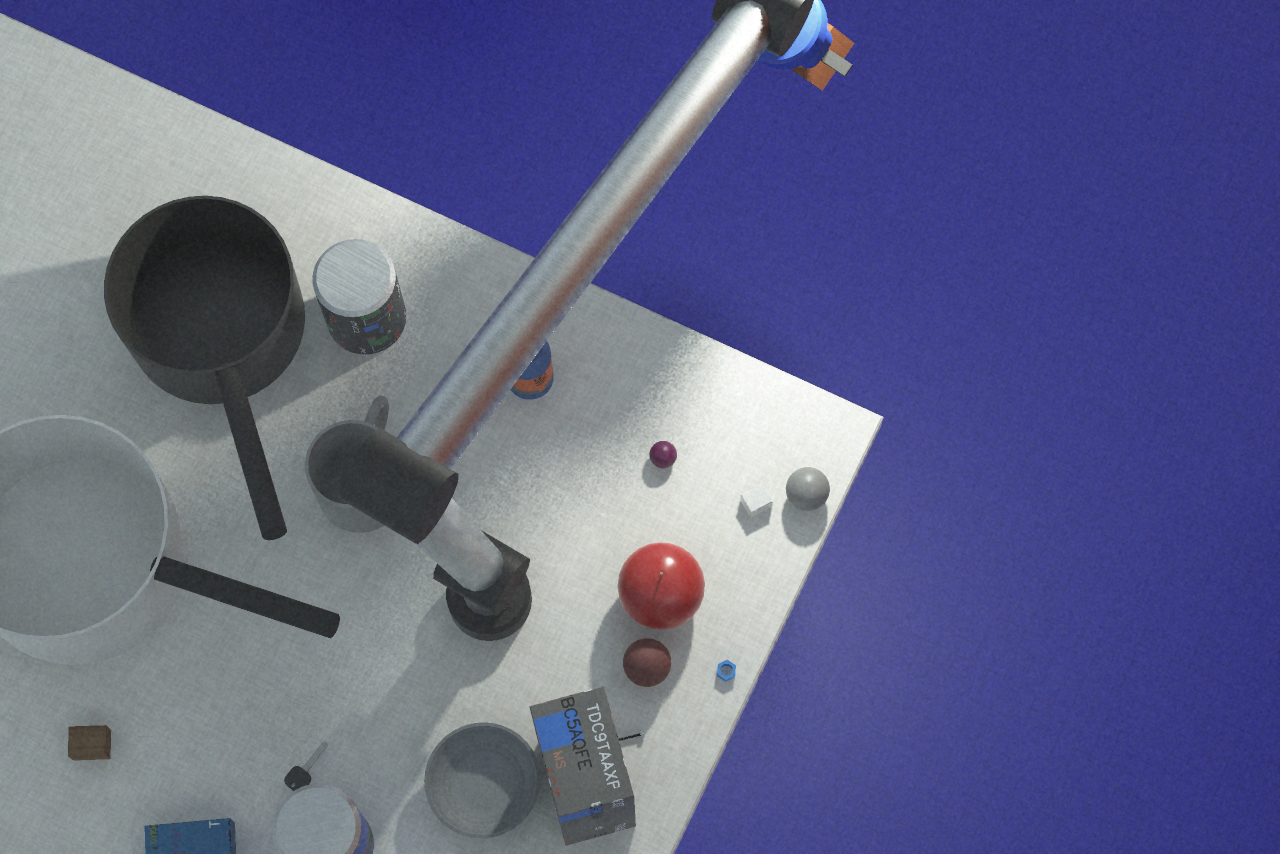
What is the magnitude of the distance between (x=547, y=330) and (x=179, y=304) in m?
0.65

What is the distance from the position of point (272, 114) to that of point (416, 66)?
19.9 cm

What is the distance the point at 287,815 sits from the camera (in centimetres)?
210.7

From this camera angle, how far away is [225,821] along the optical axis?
2.19m

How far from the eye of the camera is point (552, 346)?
92.39 inches

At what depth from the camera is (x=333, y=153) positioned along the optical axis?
130.13 inches

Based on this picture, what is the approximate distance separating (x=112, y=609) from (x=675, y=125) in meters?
0.72

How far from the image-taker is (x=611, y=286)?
10.653 ft

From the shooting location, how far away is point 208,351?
7.687ft

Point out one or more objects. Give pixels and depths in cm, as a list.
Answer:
- ball [807, 489]: 226.3 cm

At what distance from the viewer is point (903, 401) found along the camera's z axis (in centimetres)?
319.8

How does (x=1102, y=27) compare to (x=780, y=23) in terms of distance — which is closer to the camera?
(x=780, y=23)

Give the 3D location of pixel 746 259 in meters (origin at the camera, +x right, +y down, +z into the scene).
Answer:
(0.137, -0.215, 3.257)

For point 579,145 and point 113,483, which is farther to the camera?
point 579,145

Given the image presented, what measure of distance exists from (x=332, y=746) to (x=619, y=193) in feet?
2.07

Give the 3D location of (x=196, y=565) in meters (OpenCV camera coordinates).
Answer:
(-0.399, 0.125, 2.286)

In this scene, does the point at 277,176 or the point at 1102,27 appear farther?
the point at 1102,27

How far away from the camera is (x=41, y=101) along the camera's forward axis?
2.42 meters
